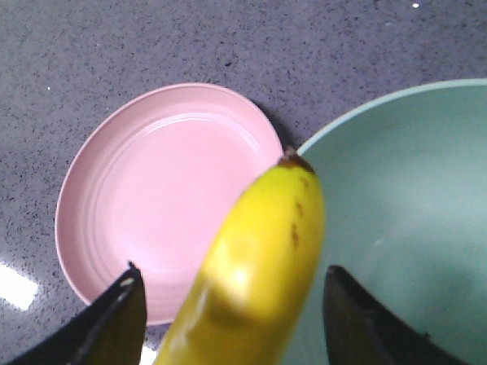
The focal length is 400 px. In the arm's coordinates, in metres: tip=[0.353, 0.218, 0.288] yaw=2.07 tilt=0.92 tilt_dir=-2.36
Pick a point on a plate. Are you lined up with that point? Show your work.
Plate: at (163, 187)
Where the gripper would land if lowered vertically: (232, 295)
Gap right in the picture ≈ -0.116 m
Gap up in the picture ≈ 0.138 m
Picture right, in the arm's axes = (cos(yaw), sin(yaw)) = (cos(2.07), sin(2.07)) = (-0.479, 0.878)
Picture up, in the arm's axes = (-sin(yaw), cos(yaw)) = (-0.878, -0.479)
Move = gap right · picture right + gap up · picture up = -0.116 · (-0.479, 0.878) + 0.138 · (-0.878, -0.479) = (-0.066, -0.168) m
New position = tip + move = (0.353, 0.218) + (-0.066, -0.168) = (0.287, 0.050) m
Distance to move = √((-0.066)² + (-0.168)²) = 0.180 m
Lined up (within 0.02 m)? 0.180 ≥ 0.02, so no
